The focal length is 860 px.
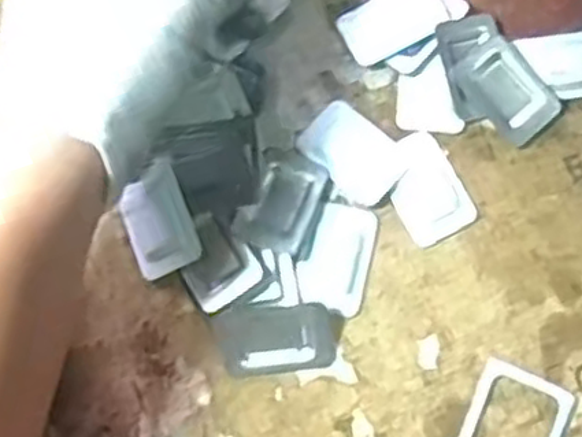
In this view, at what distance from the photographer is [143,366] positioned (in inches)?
12.67

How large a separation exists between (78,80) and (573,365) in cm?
20.8

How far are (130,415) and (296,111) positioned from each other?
13.0 centimetres

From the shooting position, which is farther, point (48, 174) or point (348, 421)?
point (348, 421)

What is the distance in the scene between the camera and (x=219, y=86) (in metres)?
0.334

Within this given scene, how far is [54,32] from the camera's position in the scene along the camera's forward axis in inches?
9.85

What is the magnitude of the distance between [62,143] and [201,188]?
9.6 centimetres

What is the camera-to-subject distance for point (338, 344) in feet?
1.061

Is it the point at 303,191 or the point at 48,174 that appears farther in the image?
the point at 303,191

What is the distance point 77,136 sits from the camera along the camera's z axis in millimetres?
236

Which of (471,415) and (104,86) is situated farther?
(471,415)

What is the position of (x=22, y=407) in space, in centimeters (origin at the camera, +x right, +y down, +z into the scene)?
(-7.9, 5.6, 26.0)

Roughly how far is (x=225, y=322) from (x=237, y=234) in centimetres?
3.3

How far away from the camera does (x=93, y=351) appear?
0.323 m

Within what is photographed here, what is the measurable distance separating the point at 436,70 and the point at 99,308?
15.8 cm

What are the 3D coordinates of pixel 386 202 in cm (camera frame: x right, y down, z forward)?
(3.7, -0.7, 33.0)

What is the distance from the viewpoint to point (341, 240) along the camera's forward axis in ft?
1.075

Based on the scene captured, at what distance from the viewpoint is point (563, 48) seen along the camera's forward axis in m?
0.337

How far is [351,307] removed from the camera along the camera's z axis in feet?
1.064

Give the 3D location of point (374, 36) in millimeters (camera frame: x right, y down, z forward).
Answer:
(33, -72, 337)
